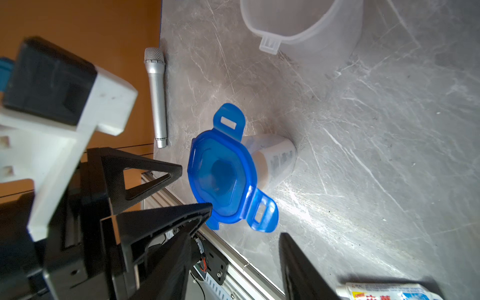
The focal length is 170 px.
[request] How far do I shift left or right to line up with the blue lid at (222, 172)? Answer in a sentence.
[reply] Seen from the wrist camera, the blue lid at (222, 172) is offset from the fingertips by 1.2cm left.
[request] how much further does the gripper need to advance to be level with the blue lid at (222, 172)
Answer in a sentence.
[reply] The fingertips would come level with the blue lid at (222, 172) after a forward move of 6.5cm.
